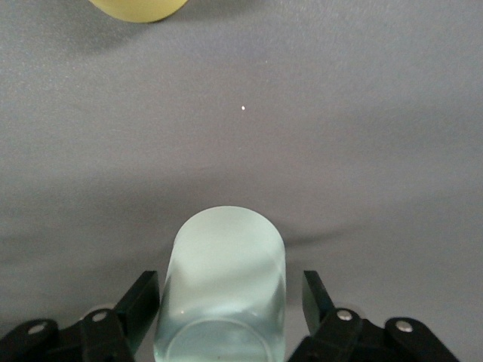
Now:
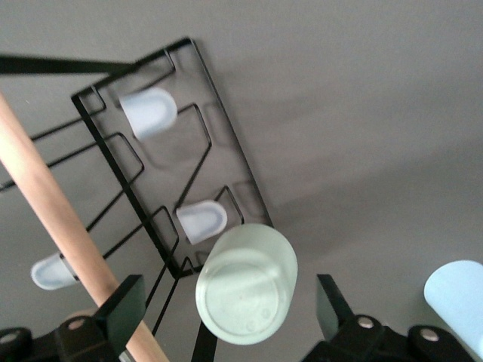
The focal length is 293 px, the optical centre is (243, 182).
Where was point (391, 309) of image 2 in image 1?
out of view
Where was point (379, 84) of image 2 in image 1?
[140, 233]
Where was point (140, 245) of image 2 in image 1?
out of view
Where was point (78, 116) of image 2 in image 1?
out of view
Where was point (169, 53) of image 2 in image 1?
out of view
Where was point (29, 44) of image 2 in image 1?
out of view
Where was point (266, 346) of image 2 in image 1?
out of view
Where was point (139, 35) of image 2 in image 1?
out of view
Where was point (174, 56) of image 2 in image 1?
out of view
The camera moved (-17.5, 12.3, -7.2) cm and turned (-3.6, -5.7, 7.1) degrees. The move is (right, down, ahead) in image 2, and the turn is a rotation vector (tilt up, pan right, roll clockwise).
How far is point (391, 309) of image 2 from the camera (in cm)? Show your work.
In image 1: out of view, so can't triangulate
Estimated depth ≈ 36.4 cm
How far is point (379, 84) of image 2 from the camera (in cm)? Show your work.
In image 1: (140, 233)
Lens distortion: small
Without the rotation = (140, 233) rotated by (3.6, 5.7, -7.1) degrees = (178, 223)
Parallax in x = 178 - 379 = -201 px
Pixels from centre = 178 - 243 = -65 px
Depth = (focal length × move right - pixels from centre × move ahead) / parallax = (293 × (-17.5) - (-65) × (-7.2)) / (-201) = (-5127.5 - 468) / (-201) = -5595.5 / (-201) = 27.8 cm
